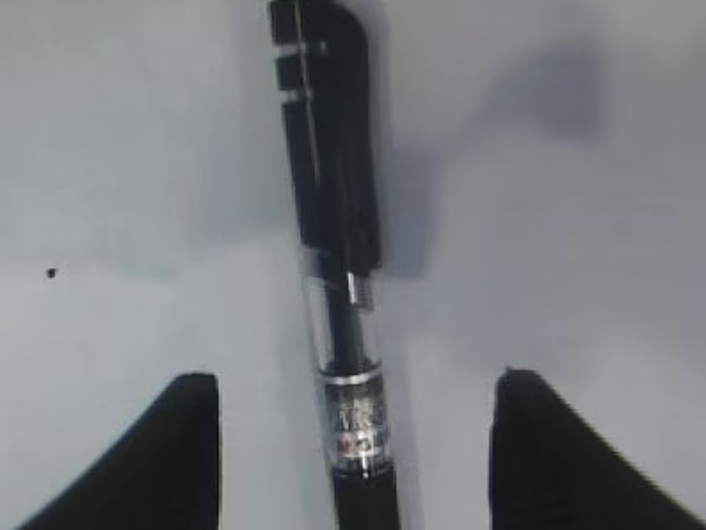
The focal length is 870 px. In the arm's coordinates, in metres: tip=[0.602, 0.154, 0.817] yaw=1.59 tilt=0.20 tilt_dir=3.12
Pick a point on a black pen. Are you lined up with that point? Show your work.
Black pen: at (322, 38)
Going straight down, the gripper lands at: (353, 348)
Offset right in the image ≈ -0.006 m
Offset up in the image ≈ 0.054 m
Image right, in the arm's axes = (cos(yaw), sin(yaw)) = (cos(1.59), sin(1.59)) = (-0.019, 1.000)
Image up, in the arm's axes = (-sin(yaw), cos(yaw)) = (-1.000, -0.019)
Move = offset right * image right + offset up * image up = -0.006 * (-0.019, 1.000) + 0.054 * (-1.000, -0.019) = (-0.054, -0.007) m
New position = tip + move = (0.602, 0.154) + (-0.054, -0.007) = (0.548, 0.147) m
Length of the move = sqrt((-0.054)^2 + (-0.007)^2) = 0.054 m
Lined up (within 0.02 m)? 0.054 >= 0.02, so no
